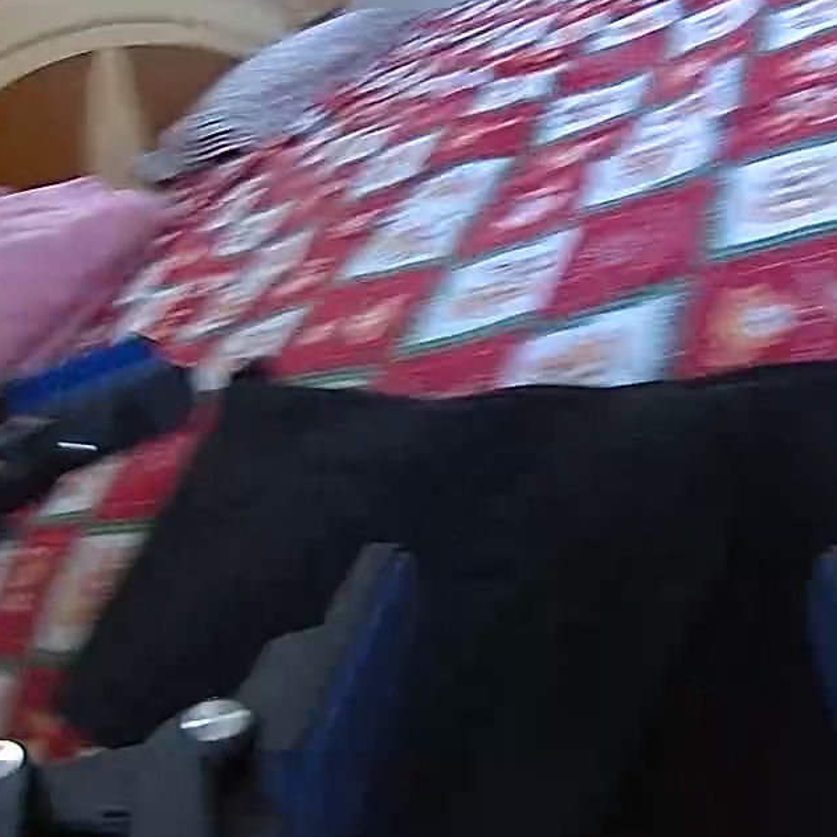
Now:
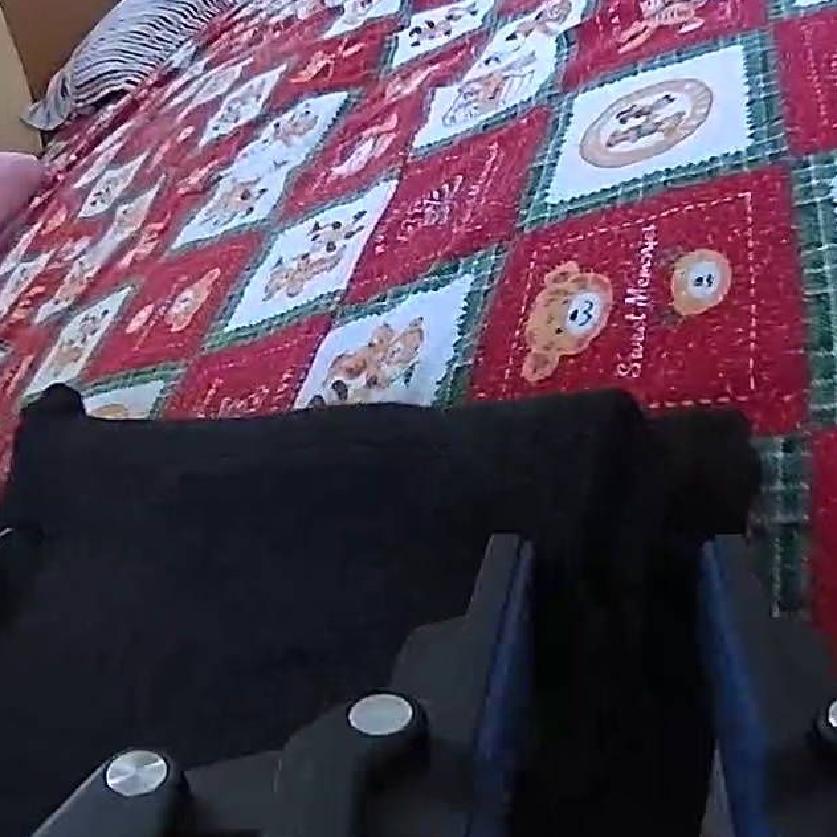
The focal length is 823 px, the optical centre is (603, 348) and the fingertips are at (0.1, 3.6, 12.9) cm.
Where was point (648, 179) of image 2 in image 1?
[807, 230]
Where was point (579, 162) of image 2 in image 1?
[746, 217]
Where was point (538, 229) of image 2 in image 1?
[718, 265]
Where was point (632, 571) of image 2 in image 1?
out of view
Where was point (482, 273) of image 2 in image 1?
[676, 295]
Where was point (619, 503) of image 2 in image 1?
out of view
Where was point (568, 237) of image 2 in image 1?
[747, 270]
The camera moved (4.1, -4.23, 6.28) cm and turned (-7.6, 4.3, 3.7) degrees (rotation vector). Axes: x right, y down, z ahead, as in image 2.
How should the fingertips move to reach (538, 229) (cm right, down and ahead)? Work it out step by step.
Same point in image 1: (718, 265)
Lens distortion: small
Without the rotation = (718, 265) rotated by (7.6, -4.3, -3.7) degrees = (648, 148)
Parallax in x = 648 - 538 = 110 px
Pixels from centre = 648 - 603 = 45 px
Depth = (focal length * move right - pixels from centre * move ahead) / parallax = (823 * 4.1 - 45 * 6.28) / 110 = (3374.3 - 282.6) / 110 = 3091.7 / 110 = 28.1 cm
Right of the camera = (x - centre x) * depth / focal length = (538 - 603) * 28.1 / 823 = -2.2 cm
Down from the camera = (y - centre y) * depth / focal length = (229 - 348) * 28.1 / 823 = -4.1 cm
From the fingertips = (right, down, depth) - fingertips = (-2.2, -4.1, 28.1) - (0.1, 3.6, 12.9) = (-2.3, -7.7, 15.2) cm
Between the fingers? no
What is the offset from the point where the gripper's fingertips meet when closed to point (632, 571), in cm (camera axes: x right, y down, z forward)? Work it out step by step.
Same point in image 1: out of view, so can't triangulate
Depth: about 13.4 cm
Right of the camera = (x - centre x) * depth / focal length = (632 - 603) * 13.4 / 823 = 0.5 cm
Down from the camera = (y - centre y) * depth / focal length = (571 - 348) * 13.4 / 823 = 3.6 cm
From the fingertips = (right, down, depth) - fingertips = (0.5, 3.6, 13.4) - (0.1, 3.6, 12.9) = (0.4, 0.0, 0.5) cm
Between the fingers? yes
